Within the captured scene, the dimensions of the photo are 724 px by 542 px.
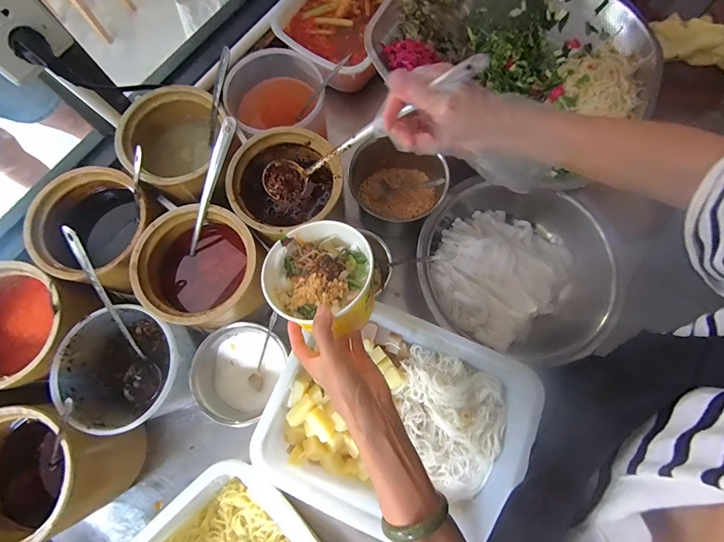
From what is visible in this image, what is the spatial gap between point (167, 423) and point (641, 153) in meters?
0.73

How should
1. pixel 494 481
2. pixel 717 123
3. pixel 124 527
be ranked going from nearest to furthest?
pixel 494 481, pixel 124 527, pixel 717 123

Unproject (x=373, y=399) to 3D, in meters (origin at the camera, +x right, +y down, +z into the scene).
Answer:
(0.011, 0.125, 0.341)

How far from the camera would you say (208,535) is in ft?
1.63

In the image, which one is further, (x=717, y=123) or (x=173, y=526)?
(x=717, y=123)

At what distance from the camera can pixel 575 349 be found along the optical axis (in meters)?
0.48

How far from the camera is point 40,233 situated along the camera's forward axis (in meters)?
0.47

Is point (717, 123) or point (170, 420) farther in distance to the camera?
point (717, 123)

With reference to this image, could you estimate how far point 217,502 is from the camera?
0.53 meters

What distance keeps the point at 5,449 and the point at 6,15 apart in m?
0.53

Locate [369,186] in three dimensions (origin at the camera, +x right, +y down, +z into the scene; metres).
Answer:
(0.015, -0.160, 0.657)

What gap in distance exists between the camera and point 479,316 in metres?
0.56

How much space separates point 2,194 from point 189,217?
1.28 meters

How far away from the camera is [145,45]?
205.1 cm

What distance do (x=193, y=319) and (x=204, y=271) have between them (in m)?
0.10

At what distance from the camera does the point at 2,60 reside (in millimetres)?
381

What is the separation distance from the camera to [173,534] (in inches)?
19.93

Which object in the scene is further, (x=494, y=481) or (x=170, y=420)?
(x=170, y=420)

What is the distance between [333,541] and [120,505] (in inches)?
13.32

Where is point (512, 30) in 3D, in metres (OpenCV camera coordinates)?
(0.256, -0.411, 0.595)

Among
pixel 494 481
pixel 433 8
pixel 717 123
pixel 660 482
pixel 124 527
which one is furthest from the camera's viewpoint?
pixel 717 123

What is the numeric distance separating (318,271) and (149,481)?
46.6 centimetres

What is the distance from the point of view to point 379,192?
0.65 m
